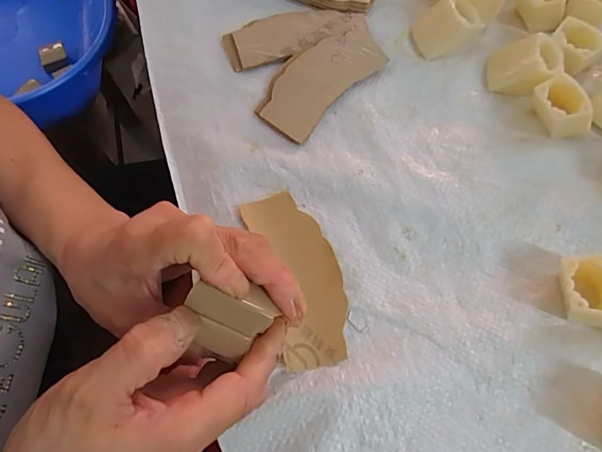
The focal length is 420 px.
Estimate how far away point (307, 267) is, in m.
0.27
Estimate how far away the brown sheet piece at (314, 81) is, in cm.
33.6
